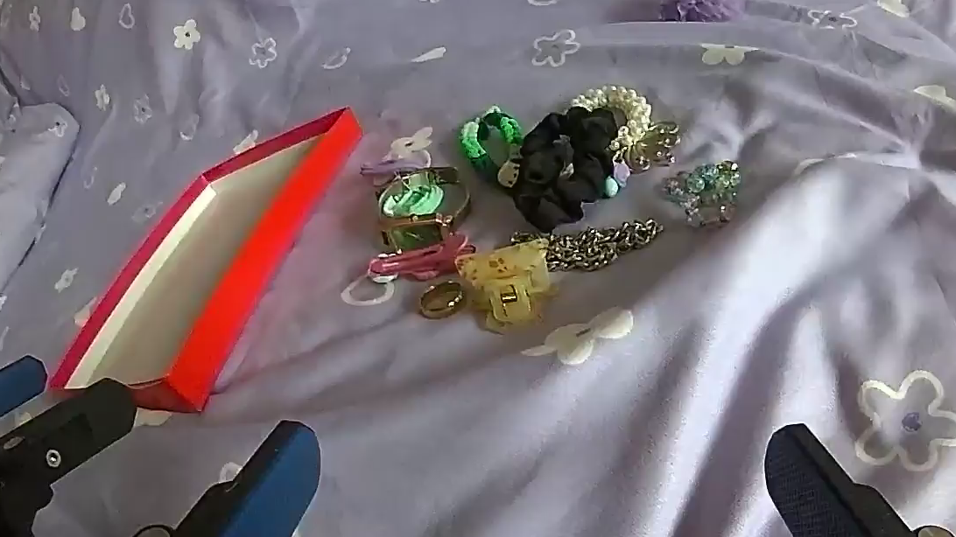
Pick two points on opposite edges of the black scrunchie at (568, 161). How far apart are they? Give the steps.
Physical size ≈ 4.7 cm
Edges: (520, 155), (606, 178)
Size in pixels = √((606 − 520)² + (178 − 155)²) = 89 px
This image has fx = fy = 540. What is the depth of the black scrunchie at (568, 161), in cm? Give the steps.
Depth = focal length × physical size ÷ size in pixels = 540 × 4.7 ÷ 89 = 28.5 cm
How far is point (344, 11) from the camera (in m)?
0.59
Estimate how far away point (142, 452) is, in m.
0.19
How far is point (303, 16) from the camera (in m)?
0.59
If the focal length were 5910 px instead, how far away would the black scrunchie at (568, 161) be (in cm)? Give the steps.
Depth = focal length × physical size ÷ size in pixels = 5910 × 4.7 ÷ 89 = 312.1 cm
